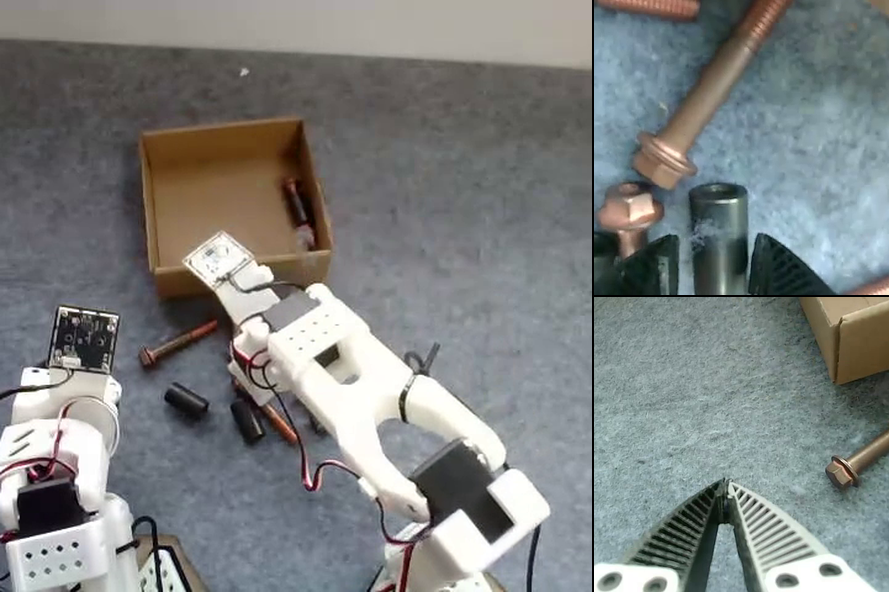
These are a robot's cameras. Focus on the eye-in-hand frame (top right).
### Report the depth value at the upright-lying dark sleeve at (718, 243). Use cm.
11.4 centimetres

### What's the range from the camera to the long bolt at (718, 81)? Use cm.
11.3 centimetres

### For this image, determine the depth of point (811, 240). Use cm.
13.3 centimetres

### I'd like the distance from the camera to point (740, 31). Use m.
0.113 metres

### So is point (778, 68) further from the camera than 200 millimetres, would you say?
no

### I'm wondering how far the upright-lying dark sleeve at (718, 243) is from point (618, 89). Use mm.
54 millimetres

